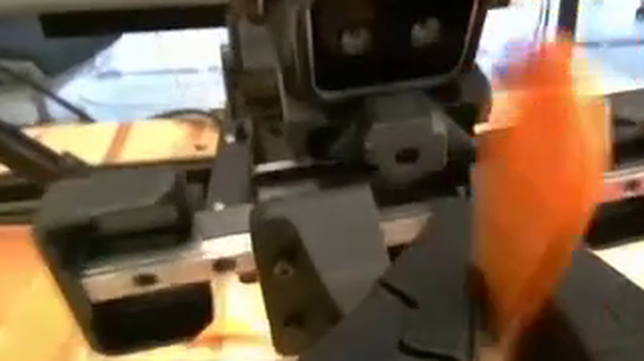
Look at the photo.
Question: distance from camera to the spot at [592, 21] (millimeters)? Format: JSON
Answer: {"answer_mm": 3164}

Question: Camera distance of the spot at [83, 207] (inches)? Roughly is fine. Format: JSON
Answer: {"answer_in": 7}

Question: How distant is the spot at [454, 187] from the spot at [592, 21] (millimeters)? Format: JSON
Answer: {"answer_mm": 3383}

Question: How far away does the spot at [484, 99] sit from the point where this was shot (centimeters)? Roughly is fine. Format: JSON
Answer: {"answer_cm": 19}

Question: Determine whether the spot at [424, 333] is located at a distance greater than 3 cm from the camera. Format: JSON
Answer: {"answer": true}

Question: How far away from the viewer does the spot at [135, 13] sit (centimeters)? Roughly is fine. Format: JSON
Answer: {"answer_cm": 85}

